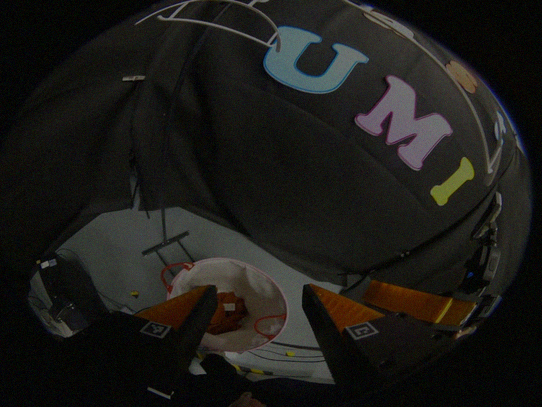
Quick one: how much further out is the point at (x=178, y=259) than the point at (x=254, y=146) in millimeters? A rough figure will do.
~187 mm
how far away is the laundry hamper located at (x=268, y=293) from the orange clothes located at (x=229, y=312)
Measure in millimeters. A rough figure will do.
~262 mm
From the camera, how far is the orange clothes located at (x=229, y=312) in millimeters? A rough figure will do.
~631 mm
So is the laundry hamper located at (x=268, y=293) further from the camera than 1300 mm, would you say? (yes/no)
no
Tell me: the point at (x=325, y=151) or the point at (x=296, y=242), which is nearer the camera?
the point at (x=325, y=151)
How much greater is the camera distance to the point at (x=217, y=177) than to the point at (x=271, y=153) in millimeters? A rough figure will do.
~179 mm
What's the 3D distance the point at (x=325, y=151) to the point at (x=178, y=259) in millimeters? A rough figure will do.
~902 mm
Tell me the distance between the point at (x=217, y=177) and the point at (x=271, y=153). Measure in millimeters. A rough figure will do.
~323 mm
